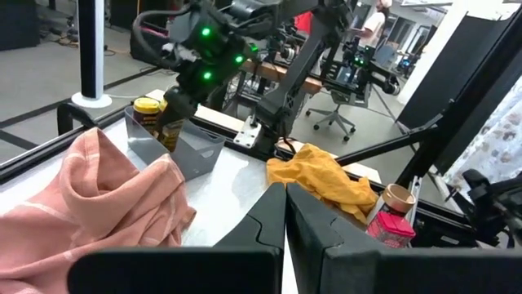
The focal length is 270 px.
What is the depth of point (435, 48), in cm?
379.4
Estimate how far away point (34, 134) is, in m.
1.80
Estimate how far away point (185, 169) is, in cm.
52.4
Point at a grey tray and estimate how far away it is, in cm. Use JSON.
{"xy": [194, 155], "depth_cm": 51.9}
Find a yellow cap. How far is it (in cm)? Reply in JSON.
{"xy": [145, 104], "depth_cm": 53.2}
